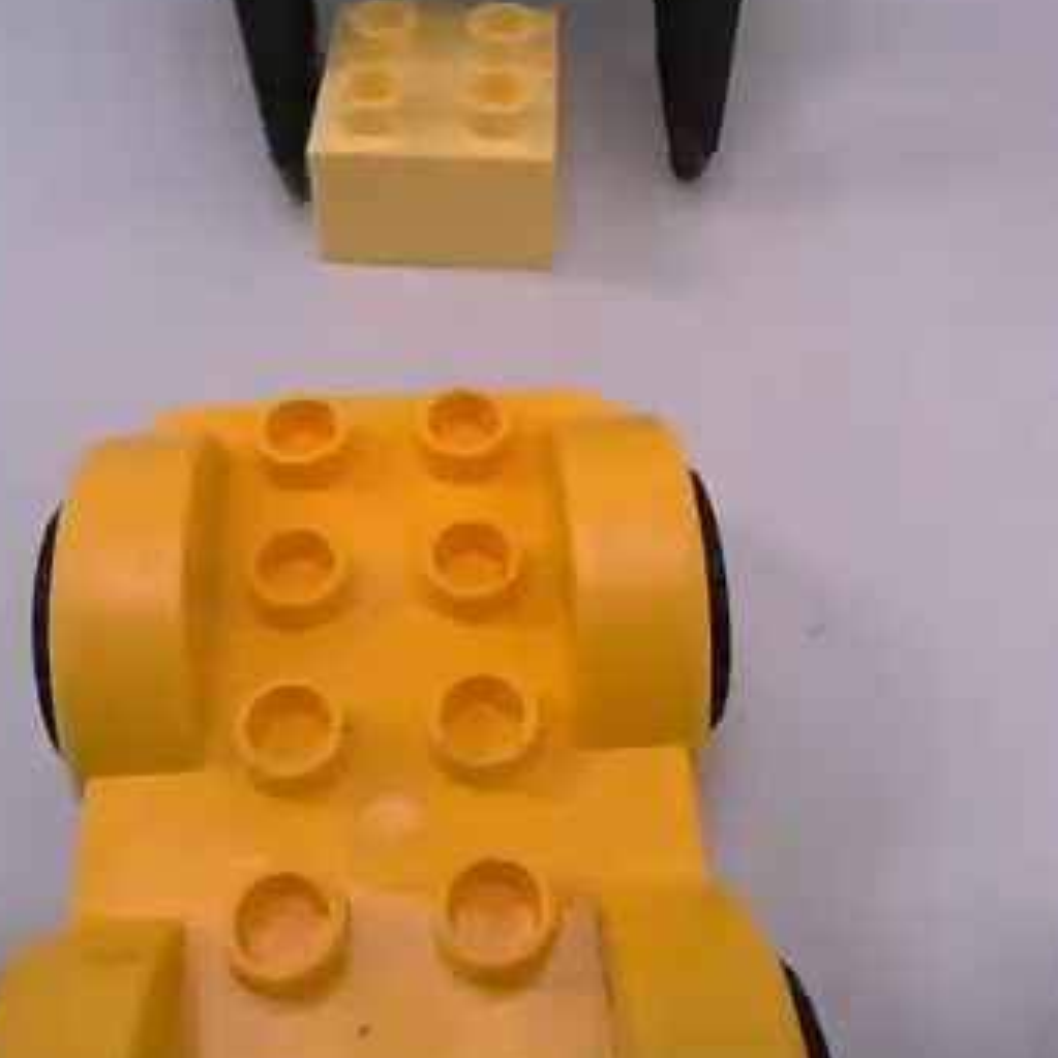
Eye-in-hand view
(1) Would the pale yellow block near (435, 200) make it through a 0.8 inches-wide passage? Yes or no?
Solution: no
